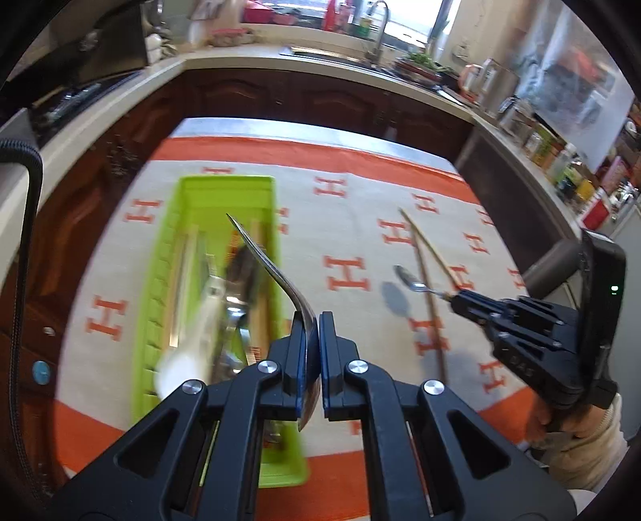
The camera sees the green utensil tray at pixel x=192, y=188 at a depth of 10.4 in.
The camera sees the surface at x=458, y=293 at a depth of 7.7 in.
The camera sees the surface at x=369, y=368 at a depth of 3.1 in.
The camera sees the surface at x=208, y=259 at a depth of 9.5 in.
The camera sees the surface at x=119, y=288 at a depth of 7.9 in.
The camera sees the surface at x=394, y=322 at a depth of 9.7 in.
